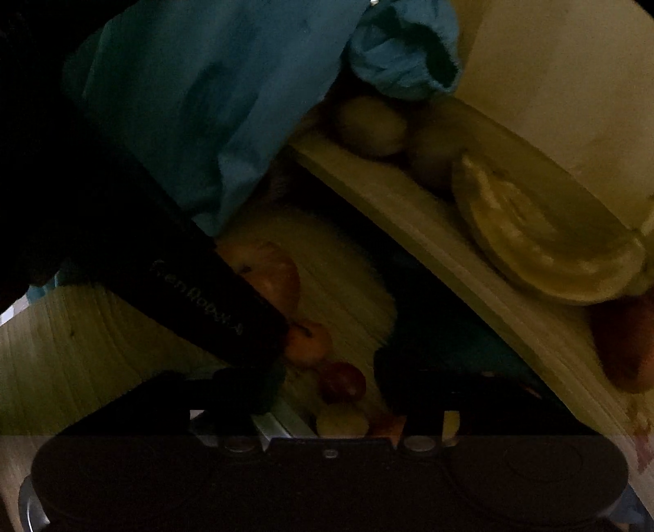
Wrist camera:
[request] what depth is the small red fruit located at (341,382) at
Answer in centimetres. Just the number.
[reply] 17.0
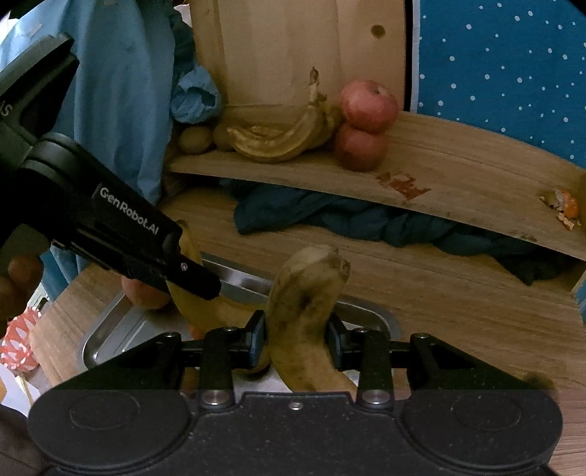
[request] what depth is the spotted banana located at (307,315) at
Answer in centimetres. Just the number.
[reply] 11.8
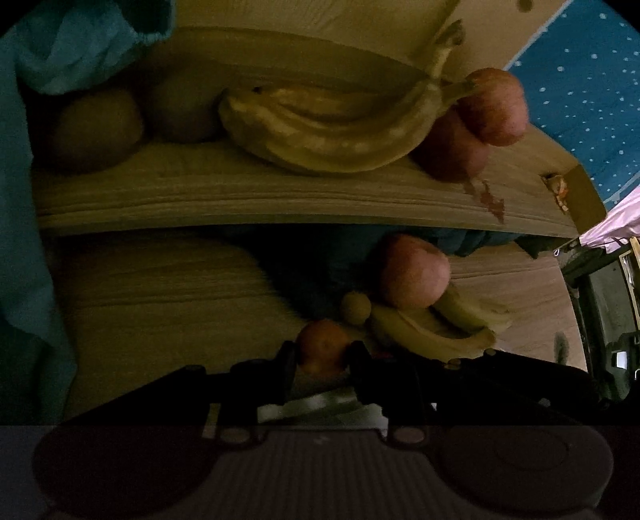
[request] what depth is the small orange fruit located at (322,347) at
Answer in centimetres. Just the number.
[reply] 14.6
